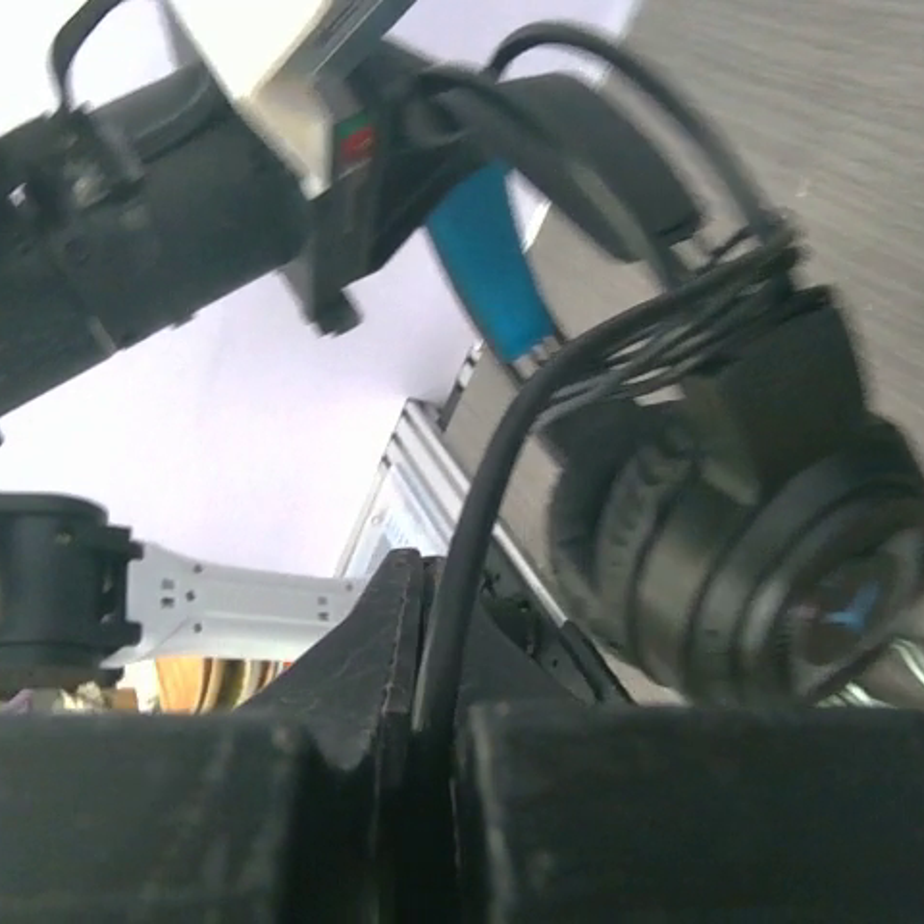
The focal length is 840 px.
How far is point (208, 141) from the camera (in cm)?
20.8
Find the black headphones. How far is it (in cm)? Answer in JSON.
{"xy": [745, 499], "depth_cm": 20.9}
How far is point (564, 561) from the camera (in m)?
0.254
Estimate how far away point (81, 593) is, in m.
0.458
